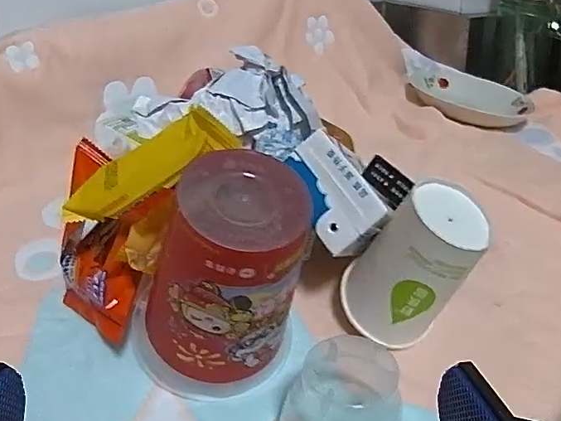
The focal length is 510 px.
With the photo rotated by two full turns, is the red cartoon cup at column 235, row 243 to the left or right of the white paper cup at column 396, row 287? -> Left
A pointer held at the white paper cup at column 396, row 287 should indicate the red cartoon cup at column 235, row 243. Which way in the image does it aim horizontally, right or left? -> Left
